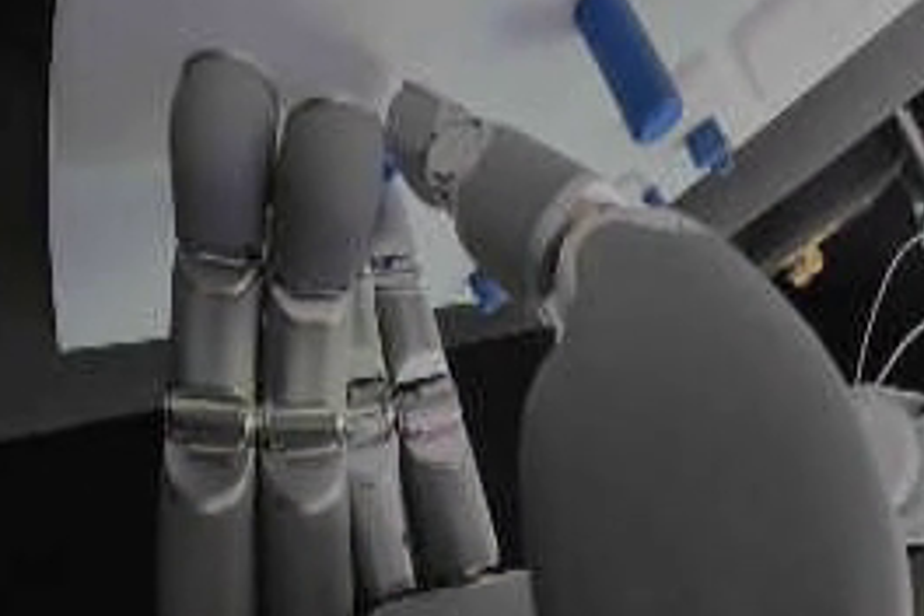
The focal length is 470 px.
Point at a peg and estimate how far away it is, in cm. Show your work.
Position in the image: (628, 54)
Endpoints: (599, 75), (655, 46)
Span in pixels = sqrt((655 - 599)**2 + (75 - 46)**2) = 63 px
Physical span ~ 1.7 cm
Depth = focal length * physical span / span in pixels = 470 * 1.7 / 63 = 12.7 cm
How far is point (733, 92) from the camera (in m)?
0.24
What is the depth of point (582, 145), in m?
0.22
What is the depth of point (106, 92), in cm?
8.1
